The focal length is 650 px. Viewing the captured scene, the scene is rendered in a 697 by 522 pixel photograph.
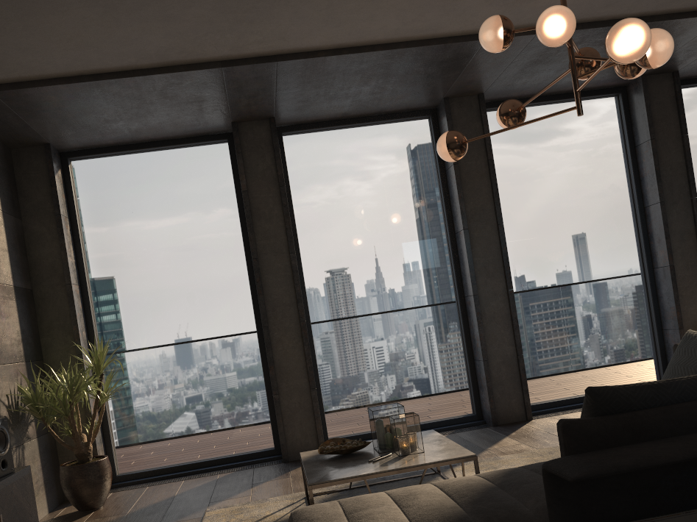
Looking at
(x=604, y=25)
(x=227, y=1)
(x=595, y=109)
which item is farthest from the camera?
(x=595, y=109)

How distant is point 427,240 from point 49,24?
3.60m

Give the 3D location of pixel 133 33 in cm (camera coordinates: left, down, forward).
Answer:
(130, -137, 407)

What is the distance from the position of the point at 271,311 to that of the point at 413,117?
2270 millimetres

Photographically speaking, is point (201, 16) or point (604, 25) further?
point (604, 25)

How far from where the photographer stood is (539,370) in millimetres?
6195

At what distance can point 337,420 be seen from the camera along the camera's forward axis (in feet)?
19.4

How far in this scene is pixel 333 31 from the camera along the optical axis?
14.8 ft

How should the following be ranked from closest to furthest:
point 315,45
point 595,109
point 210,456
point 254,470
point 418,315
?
point 315,45, point 254,470, point 210,456, point 418,315, point 595,109

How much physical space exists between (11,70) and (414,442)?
3.47m

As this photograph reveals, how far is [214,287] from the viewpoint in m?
5.90

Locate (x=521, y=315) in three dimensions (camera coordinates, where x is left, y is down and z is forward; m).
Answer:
(-1.66, 0.53, 6.23)

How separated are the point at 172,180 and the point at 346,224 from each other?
1628mm

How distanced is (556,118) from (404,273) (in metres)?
2.14

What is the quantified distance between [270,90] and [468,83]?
1.75 metres

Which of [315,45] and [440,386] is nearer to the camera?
[315,45]

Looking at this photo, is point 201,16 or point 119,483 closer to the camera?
point 201,16

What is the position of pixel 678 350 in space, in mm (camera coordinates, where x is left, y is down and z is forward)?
(-1924, 522, 3784)

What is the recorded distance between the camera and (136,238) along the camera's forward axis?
587cm

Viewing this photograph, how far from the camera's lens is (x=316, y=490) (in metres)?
4.32

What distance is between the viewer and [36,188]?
5549mm

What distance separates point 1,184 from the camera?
17.0 feet

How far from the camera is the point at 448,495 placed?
8.46 feet
